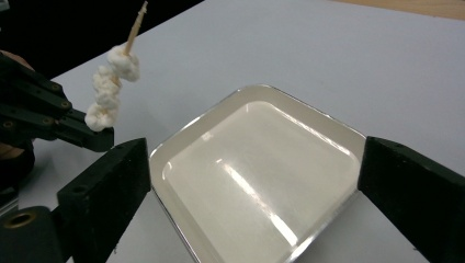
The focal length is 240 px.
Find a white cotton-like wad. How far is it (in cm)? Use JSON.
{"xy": [123, 63], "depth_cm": 15.0}
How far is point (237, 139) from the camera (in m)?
0.231
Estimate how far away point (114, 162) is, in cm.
7.4
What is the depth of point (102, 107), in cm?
16.6
